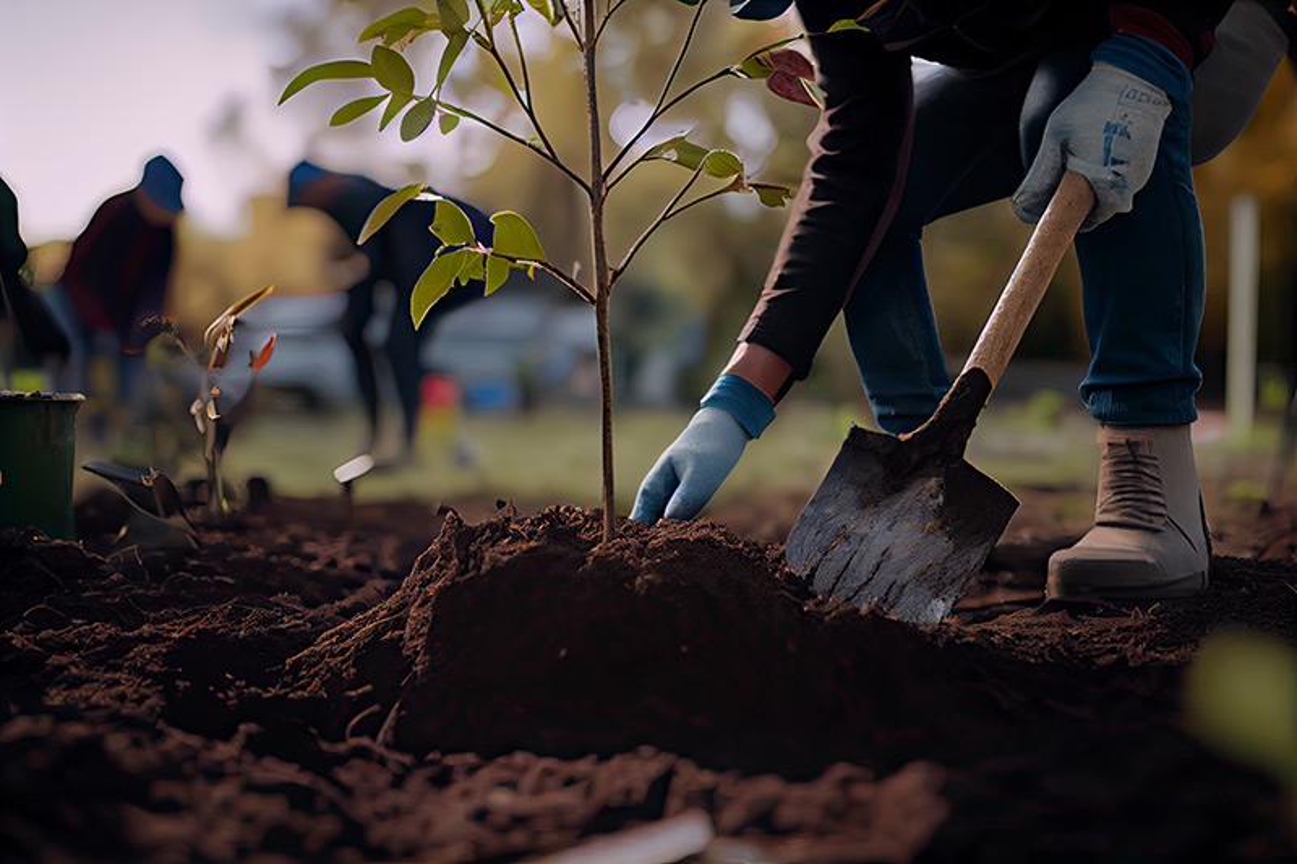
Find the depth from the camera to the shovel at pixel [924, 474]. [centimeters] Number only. 126.9
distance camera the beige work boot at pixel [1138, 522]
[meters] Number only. 1.412
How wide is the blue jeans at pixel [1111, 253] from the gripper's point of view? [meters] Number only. 0.448
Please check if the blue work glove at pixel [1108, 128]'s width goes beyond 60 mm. yes
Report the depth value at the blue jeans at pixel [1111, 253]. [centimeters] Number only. 145.5
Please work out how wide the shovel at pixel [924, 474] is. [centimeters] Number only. 20.5
